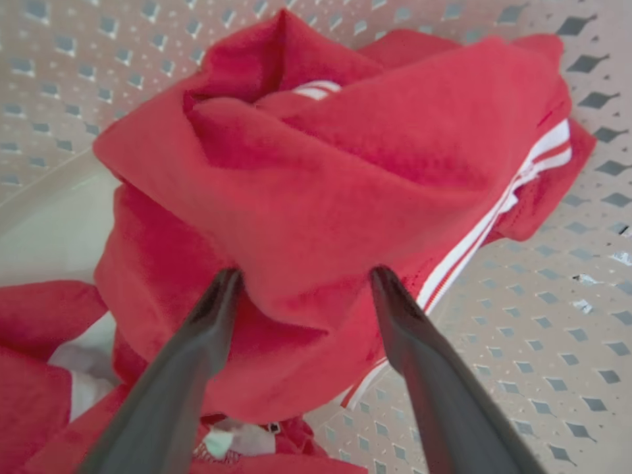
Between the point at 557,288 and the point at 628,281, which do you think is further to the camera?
the point at 557,288

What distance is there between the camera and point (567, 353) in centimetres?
13.8

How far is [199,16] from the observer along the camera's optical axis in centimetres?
11.4

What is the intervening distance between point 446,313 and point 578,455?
0.084 m

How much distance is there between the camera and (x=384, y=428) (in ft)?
0.545

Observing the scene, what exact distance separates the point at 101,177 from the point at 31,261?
0.049 metres

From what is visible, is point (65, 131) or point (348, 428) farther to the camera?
point (348, 428)

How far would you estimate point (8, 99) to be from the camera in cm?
9.2

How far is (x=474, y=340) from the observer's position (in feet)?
0.557

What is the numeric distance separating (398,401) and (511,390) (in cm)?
5.5

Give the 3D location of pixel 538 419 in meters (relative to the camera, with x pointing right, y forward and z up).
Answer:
(0.094, 0.133, -0.077)

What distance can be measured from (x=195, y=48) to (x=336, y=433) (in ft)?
0.671

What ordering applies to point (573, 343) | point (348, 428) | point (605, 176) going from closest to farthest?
1. point (605, 176)
2. point (573, 343)
3. point (348, 428)

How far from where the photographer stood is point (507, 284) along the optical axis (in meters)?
0.162

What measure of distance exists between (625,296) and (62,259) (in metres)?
0.238

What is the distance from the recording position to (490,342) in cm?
16.4

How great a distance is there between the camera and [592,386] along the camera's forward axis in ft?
0.418

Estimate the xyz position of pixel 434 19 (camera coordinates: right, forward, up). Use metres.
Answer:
(0.044, 0.123, 0.081)

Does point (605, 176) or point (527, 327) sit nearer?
point (605, 176)

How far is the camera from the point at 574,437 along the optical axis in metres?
0.122

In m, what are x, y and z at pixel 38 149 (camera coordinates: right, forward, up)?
(-0.107, 0.116, 0.034)

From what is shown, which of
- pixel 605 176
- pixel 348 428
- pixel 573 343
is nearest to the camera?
pixel 605 176

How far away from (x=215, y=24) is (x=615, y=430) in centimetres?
21.5
